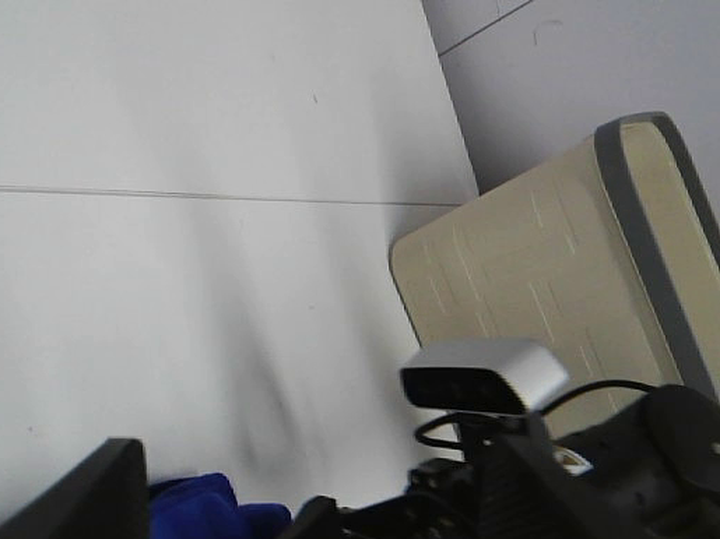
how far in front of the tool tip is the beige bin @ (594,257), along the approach The beige bin @ (594,257): 36.9cm.
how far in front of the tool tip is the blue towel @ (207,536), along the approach The blue towel @ (207,536): 17.9cm.
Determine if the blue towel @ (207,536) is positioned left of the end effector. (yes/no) yes
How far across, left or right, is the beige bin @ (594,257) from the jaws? For the beige bin @ (594,257): 20.5cm right.
